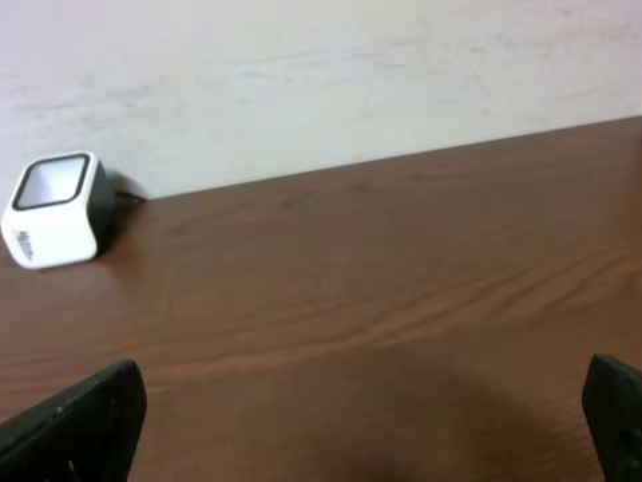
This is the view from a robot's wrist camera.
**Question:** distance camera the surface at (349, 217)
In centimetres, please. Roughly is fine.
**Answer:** around 48 centimetres

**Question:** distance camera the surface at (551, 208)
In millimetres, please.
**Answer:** around 429 millimetres

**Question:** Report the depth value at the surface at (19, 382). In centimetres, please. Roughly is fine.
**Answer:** around 35 centimetres

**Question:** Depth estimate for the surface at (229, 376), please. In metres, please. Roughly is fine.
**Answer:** around 0.32 metres

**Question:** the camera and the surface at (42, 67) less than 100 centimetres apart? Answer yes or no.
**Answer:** yes

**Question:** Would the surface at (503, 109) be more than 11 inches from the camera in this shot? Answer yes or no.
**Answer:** yes

